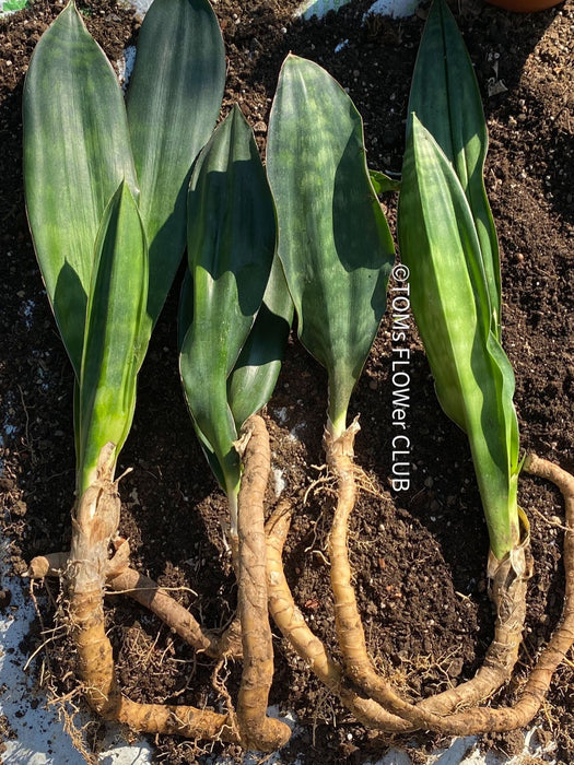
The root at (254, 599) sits twenty-six inches from the camera.
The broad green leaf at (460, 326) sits twenty-seven inches from the camera.
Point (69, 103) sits twenty-nine inches from the camera.
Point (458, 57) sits thirty inches from the camera.
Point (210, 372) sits twenty-seven inches from the camera.
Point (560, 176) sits thirty-one inches from the camera.
